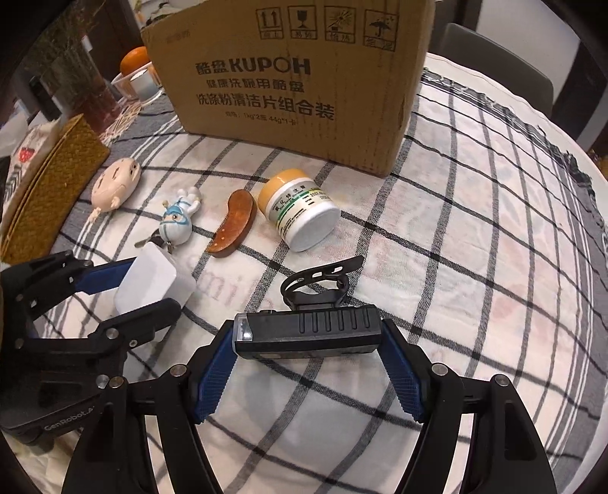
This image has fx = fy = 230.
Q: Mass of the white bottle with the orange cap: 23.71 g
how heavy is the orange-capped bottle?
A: 23.71 g
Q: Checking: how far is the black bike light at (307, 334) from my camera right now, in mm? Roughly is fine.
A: 100 mm
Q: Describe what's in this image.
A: Black gripper jaws hold a dark device with a strap above a checked tablecloth, with a white bottle, small figurines, a brown curved object and a cardboard box beyond, and another gripper holding a white object on the left.
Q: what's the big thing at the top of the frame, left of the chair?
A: It's a brown cardboard box with printed text on it.
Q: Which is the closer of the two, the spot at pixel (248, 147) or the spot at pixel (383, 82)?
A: The spot at pixel (383, 82)
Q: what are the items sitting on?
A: A table with a checked cloth
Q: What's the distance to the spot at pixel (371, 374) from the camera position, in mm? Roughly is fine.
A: 128 mm
